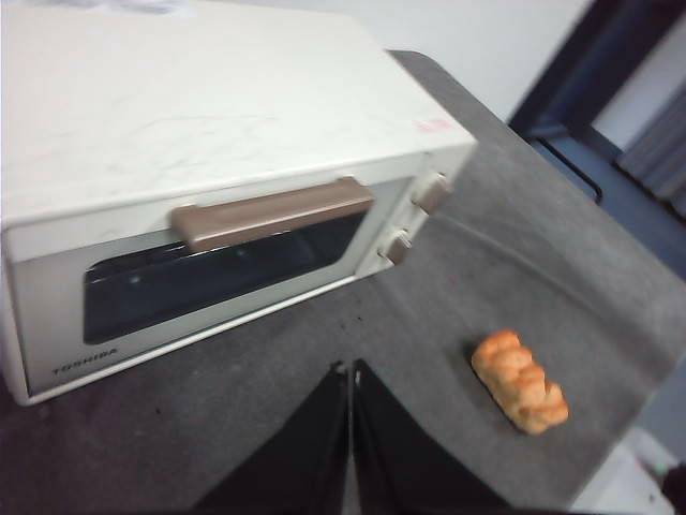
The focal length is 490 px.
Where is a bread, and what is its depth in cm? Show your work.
Pixel: (520, 382)
Opposite edges: (496, 403), (541, 366)
Span in pixels = sqrt((541 - 496)^2 + (403 - 366)^2) = 58 px
Real span ≈ 5.9 cm
Distance = focal length * real span / span in pixels = 490 * 5.9 / 58 = 49.8 cm
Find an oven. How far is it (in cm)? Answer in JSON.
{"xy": [213, 161], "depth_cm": 27.8}
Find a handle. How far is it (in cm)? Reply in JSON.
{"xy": [273, 211], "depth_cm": 28.4}
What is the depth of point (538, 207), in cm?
82.2
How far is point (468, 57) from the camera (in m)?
1.257
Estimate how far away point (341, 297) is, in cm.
52.3
